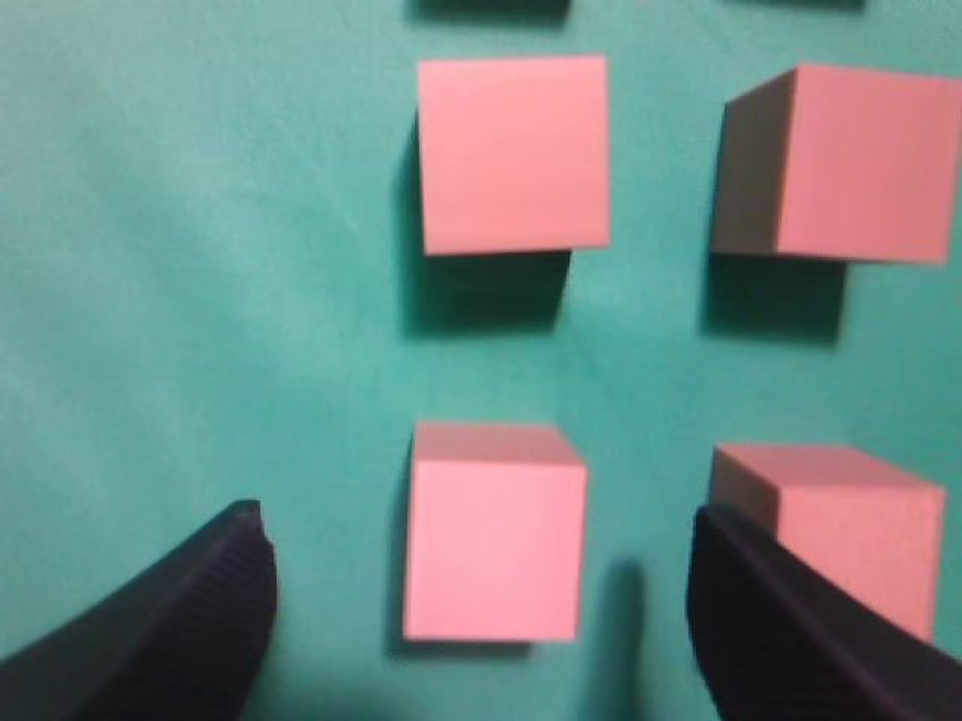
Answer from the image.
Prompt: How much jaw opening does the resting cube @ <496, 524> require? I need it in cm. Tell me briefly.
Response: The resting cube @ <496, 524> is approximately 3.0 cm in width.

Prompt: Can you tell how far the resting cube @ <496, 524> is from the camera? I need it in cm. Tell me briefly.
Response: The estimated depth of the resting cube @ <496, 524> from the camera is 12.8 cm.

